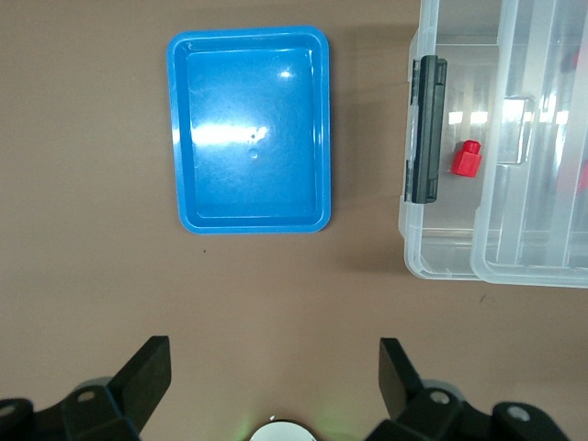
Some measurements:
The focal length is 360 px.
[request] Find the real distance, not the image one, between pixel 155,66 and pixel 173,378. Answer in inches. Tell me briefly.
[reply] About 23.2 inches, straight-line.
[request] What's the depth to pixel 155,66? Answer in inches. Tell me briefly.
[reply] Roughly 23.8 inches from the viewpoint.
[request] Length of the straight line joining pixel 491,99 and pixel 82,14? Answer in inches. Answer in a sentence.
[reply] The distance is about 27.6 inches.
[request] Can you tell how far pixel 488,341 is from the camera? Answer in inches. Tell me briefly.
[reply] Approximately 26.2 inches.
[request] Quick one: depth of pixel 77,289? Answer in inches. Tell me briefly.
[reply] 26.9 inches, roughly.
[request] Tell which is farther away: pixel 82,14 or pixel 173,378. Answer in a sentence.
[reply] I think pixel 173,378.
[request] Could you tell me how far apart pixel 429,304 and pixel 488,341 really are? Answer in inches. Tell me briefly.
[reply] About 5.3 inches.
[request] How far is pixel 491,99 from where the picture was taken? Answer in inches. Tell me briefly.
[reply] 23.2 inches from the camera.
